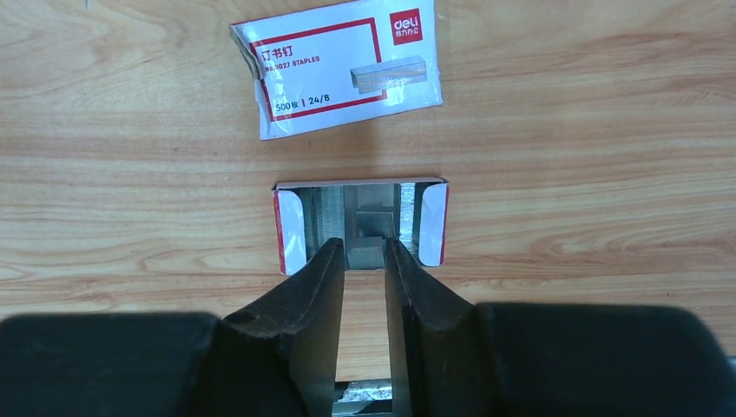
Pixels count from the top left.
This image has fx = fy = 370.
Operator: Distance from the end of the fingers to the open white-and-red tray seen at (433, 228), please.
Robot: approx. 3.6 centimeters
